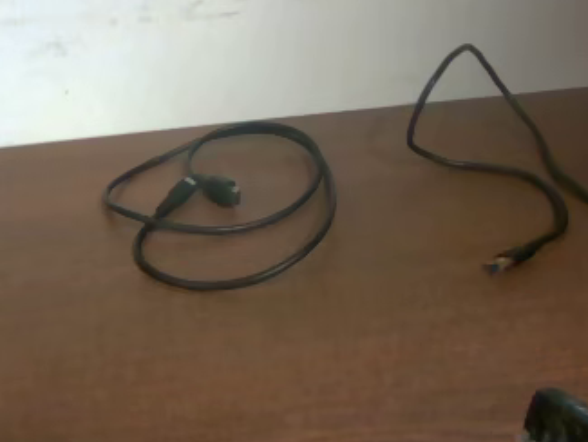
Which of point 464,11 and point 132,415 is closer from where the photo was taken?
point 132,415

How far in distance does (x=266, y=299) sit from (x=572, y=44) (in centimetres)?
48.8

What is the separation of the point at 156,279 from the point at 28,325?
88mm

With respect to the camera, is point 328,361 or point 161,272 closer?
point 328,361

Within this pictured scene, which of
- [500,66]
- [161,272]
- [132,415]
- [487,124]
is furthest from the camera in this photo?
[500,66]

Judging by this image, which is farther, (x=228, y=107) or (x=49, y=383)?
(x=228, y=107)

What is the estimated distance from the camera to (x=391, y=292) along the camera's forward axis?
0.388 meters

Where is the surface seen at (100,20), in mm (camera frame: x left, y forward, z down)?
(186, 543, -192)

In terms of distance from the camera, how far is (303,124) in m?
0.621

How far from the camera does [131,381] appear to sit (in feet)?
1.061

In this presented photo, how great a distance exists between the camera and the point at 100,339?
0.351 metres

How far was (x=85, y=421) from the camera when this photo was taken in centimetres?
30.0

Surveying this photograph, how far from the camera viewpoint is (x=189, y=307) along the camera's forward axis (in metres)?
0.376

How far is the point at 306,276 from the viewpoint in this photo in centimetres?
40.3

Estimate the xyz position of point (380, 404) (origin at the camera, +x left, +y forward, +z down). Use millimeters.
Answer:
(-44, 312, 95)

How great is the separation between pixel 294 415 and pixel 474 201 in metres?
0.257

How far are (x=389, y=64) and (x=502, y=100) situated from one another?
13.8 centimetres

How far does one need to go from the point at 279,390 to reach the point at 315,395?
0.064 ft

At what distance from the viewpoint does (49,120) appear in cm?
58.4

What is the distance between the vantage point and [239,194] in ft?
1.589

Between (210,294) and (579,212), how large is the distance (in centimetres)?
29.0

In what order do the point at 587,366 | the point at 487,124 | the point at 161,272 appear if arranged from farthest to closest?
the point at 487,124
the point at 161,272
the point at 587,366

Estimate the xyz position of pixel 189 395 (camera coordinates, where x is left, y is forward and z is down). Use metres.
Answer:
(0.057, 0.315, 0.094)
